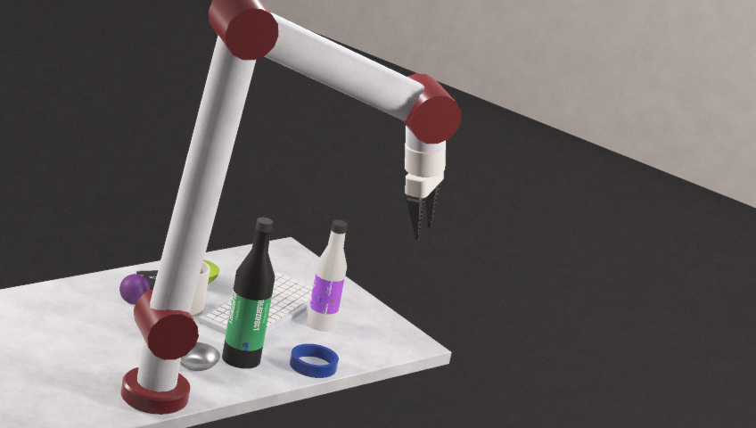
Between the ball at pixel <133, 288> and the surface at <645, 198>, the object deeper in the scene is the surface at <645, 198>.
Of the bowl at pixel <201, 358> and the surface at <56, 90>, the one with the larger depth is the surface at <56, 90>.
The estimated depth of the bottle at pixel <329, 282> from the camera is 4.26 meters.
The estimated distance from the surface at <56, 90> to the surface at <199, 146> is 3.27 meters.
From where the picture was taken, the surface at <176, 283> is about 3.81 meters away.
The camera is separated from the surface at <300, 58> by 3.69 meters.
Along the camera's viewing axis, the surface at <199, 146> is 3.71 meters out.
